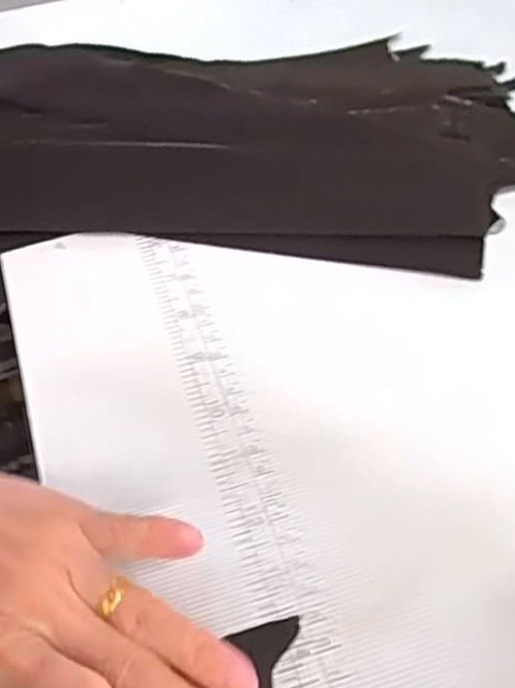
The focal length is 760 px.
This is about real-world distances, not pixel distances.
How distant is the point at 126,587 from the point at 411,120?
0.904ft

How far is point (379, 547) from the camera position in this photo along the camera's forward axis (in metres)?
0.277

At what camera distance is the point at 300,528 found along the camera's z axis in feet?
0.928

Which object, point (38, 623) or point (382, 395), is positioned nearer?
point (38, 623)

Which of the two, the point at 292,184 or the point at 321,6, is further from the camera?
the point at 321,6

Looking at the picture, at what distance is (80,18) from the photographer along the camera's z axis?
526 mm

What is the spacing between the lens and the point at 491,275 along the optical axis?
361 millimetres

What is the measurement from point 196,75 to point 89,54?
0.064m

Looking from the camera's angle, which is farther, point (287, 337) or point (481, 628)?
point (287, 337)

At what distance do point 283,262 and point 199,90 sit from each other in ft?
0.375

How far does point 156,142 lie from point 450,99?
0.157 metres

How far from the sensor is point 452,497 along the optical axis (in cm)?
29.0

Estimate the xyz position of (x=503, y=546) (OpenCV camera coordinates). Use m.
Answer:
(0.088, 0.073, 0.277)

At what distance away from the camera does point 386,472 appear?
11.65 inches

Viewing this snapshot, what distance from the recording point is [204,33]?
548 mm

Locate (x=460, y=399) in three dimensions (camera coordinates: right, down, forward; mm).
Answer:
(84, 23, 318)

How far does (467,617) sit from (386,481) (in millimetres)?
56

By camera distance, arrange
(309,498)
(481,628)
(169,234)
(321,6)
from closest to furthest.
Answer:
(481,628), (309,498), (169,234), (321,6)

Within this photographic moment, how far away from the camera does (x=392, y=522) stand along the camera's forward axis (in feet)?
0.928

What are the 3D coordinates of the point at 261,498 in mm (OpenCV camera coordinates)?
(1, 59, 290)

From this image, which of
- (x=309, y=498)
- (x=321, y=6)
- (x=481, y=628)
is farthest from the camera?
(x=321, y=6)

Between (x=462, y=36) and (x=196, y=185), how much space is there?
0.211 m

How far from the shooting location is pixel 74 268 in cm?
36.5
